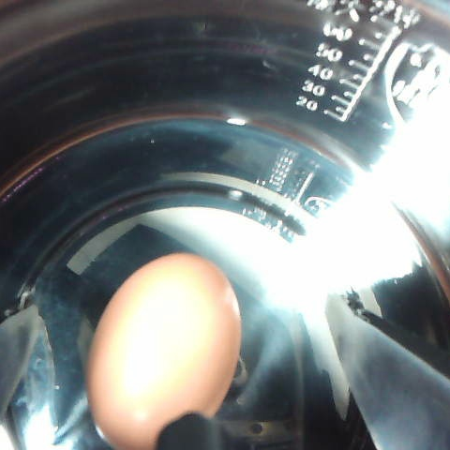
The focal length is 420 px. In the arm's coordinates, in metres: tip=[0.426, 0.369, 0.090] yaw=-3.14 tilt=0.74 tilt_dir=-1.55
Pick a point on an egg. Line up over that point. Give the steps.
Egg: pixel (164, 348)
Where the gripper would land: (185, 305)
Gap right in the image ≈ -0.005 m
Gap up in the image ≈ -0.016 m
Image right, in the arm's axes = (cos(yaw), sin(yaw)) = (cos(-3.14), sin(-3.14)) = (-1.000, -0.002)
Image up, in the arm's axes = (-sin(yaw), cos(yaw)) = (0.002, -1.000)
Move = gap right × image right + gap up × image up = -0.005 × (-1.000, -0.002) + (-0.016) × (0.002, -1.000) = (0.005, 0.016) m
Goal = tip + move = (0.426, 0.369) + (0.005, 0.016) = (0.431, 0.385) m
Length of the move = √(0.005² + 0.016²) = 0.017 m
Lined up before moving (within 0.02 m)? 0.017 < 0.02, so yes
